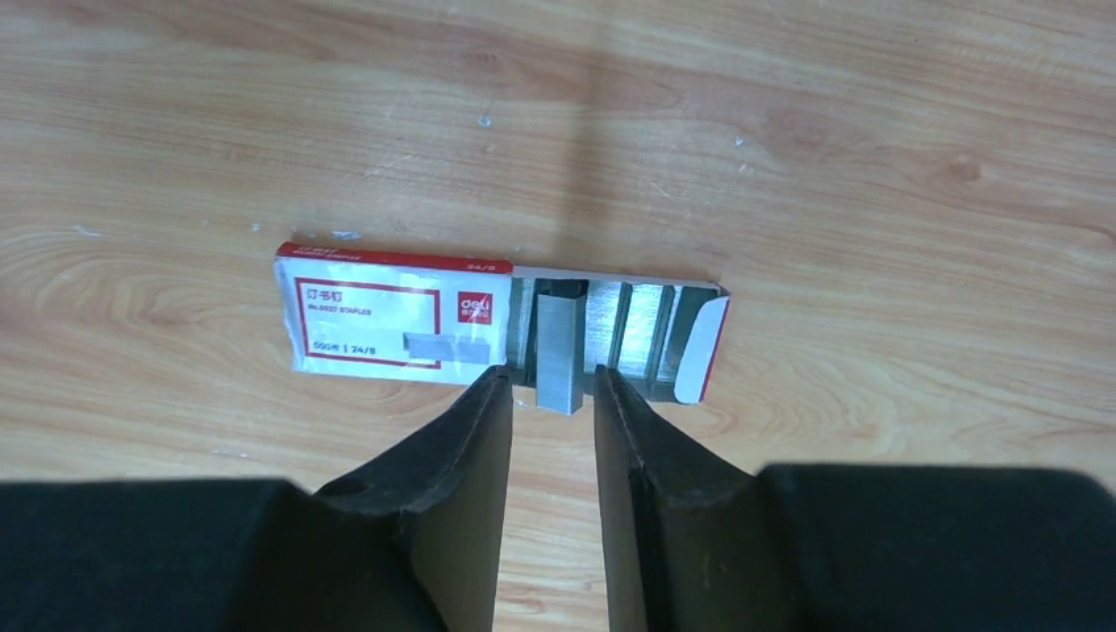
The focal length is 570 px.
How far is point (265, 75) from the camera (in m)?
0.148
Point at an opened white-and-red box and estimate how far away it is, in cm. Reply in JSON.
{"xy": [388, 316], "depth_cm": 16.5}
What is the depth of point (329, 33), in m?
0.143
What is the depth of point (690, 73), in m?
0.145
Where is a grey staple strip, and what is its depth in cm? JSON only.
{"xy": [559, 349], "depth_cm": 16.5}
